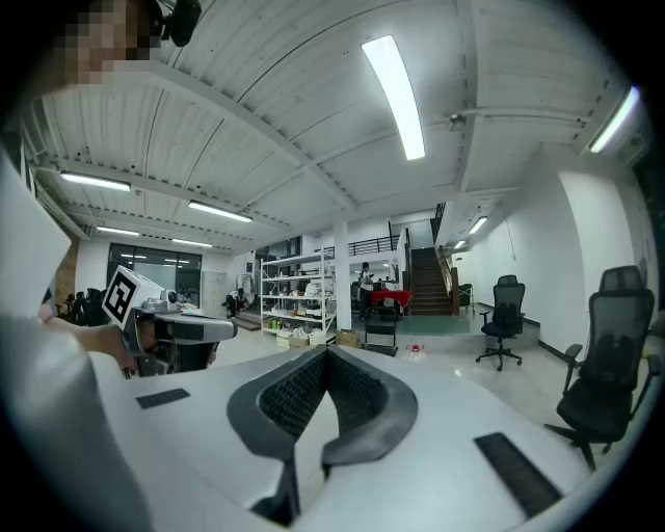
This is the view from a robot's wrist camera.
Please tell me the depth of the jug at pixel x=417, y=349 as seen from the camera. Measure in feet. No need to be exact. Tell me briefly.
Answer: Estimated at 5 feet.
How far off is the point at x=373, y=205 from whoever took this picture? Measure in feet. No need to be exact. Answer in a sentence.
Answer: I'd say 9 feet.
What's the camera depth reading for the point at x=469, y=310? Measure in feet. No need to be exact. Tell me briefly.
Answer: Approximately 12 feet.
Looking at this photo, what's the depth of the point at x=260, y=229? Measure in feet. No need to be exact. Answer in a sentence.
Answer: That's 13 feet.
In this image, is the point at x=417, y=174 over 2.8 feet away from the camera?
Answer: Yes
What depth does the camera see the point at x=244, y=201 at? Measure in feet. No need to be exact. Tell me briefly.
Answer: Close to 9 feet.
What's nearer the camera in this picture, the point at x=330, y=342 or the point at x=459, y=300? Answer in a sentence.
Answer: The point at x=330, y=342 sits closer.
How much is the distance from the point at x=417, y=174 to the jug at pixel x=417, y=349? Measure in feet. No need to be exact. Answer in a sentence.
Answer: They're about 8 feet apart.
